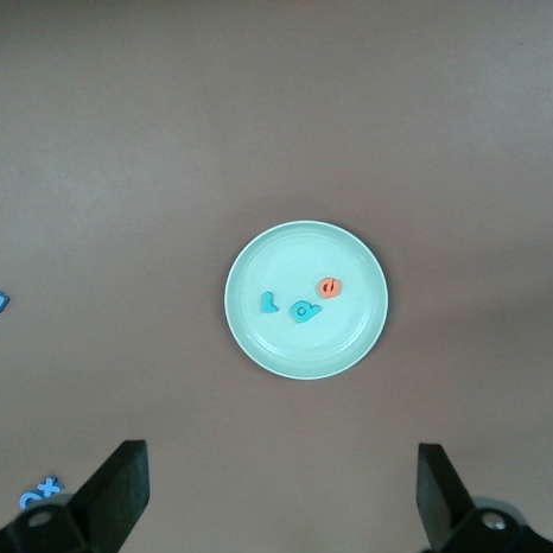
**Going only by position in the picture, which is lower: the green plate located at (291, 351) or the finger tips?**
The finger tips.

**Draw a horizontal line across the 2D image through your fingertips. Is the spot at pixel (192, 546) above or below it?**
Below.

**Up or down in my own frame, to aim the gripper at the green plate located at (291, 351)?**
Down.

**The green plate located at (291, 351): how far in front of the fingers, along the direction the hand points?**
About 424 mm.

